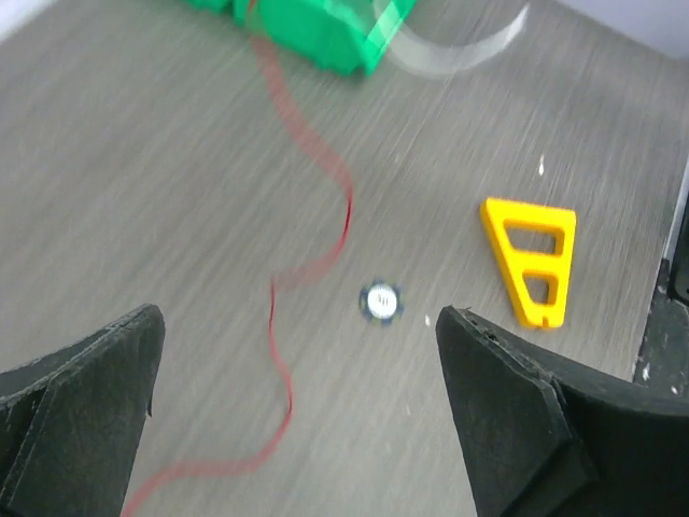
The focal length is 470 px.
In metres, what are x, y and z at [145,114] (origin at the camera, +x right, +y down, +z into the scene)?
(-0.198, -0.143, 0.451)

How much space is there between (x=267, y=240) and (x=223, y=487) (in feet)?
0.673

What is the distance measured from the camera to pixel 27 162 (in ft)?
1.332

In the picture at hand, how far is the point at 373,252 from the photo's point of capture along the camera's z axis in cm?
44.0

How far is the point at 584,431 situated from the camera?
76 mm

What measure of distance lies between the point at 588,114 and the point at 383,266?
0.340m

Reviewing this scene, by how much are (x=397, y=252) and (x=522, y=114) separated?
247 millimetres

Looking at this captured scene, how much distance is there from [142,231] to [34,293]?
0.099 metres

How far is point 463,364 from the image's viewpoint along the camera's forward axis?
0.128 m

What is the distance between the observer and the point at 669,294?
48.5 centimetres

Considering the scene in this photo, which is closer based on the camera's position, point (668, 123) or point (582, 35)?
point (668, 123)

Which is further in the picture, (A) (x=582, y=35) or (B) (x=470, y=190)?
(A) (x=582, y=35)

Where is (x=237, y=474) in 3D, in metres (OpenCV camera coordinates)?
(-0.080, 0.162, 0.342)

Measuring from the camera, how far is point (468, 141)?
517mm

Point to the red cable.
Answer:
(348,215)

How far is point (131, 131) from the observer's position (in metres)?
0.440

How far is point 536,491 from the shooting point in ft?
0.296

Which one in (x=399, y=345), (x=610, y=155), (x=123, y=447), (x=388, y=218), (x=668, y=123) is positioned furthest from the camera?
(x=668, y=123)
